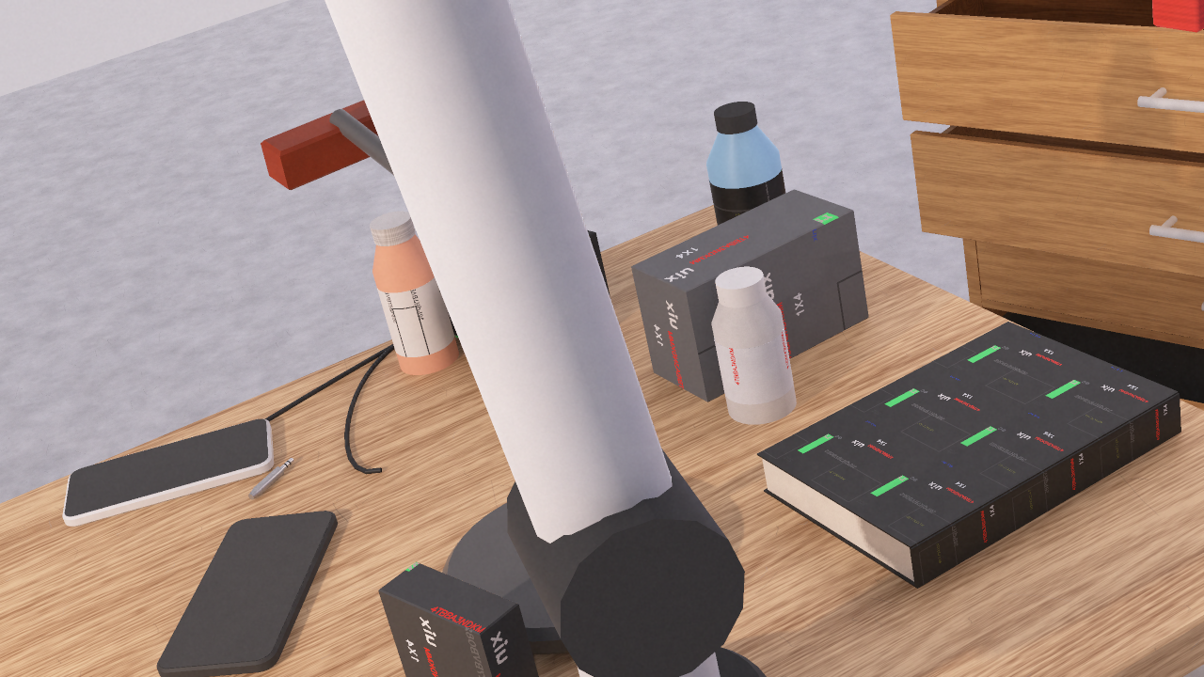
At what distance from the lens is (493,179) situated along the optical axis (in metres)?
0.625

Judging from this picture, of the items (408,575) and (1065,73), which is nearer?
(408,575)

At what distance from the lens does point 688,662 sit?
28.53 inches

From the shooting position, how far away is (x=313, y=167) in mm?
953

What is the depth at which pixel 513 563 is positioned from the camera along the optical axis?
0.949 meters

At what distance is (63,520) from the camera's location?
113.3cm

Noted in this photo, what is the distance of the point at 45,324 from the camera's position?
11.493 feet

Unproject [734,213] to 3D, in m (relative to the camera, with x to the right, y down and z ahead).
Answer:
(0.096, -0.091, 1.223)

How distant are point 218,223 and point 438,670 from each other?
10.177 feet

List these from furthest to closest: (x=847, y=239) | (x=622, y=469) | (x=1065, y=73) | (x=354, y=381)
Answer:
(x=1065, y=73) > (x=354, y=381) > (x=847, y=239) > (x=622, y=469)

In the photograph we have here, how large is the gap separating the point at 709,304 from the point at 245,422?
1.150ft

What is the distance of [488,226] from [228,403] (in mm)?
2468

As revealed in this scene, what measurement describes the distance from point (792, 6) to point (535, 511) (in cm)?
383.3

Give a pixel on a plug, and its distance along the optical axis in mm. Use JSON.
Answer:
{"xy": [269, 480], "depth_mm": 1114}

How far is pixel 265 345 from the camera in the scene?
3198 mm

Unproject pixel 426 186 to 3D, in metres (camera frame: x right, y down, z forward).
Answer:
(-0.066, -0.057, 0.630)

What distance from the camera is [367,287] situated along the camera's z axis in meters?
3.343

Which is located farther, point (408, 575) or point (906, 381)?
point (906, 381)
